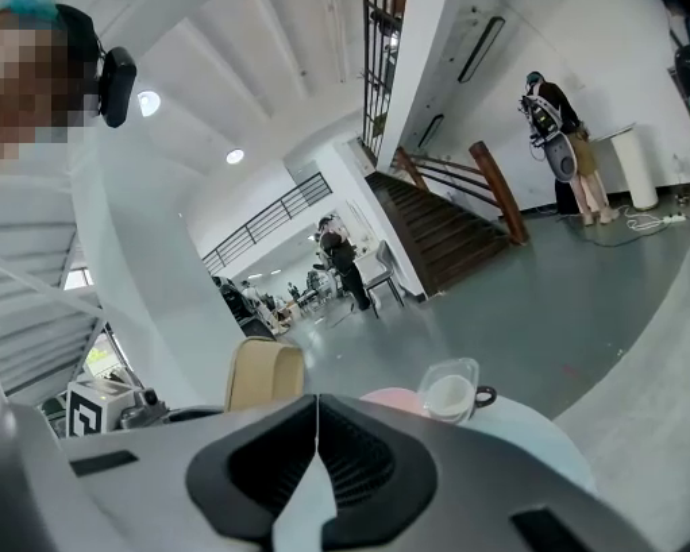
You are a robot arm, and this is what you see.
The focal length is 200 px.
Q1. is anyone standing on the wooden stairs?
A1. No, the stairs are empty.

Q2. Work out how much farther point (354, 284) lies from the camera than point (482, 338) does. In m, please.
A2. around 1.78 metres

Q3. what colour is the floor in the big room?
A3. grey-green

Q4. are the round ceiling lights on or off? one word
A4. On

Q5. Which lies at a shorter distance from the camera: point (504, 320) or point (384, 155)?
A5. point (504, 320)

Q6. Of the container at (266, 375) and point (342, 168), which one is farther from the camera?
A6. point (342, 168)

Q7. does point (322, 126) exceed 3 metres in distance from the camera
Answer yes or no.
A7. yes

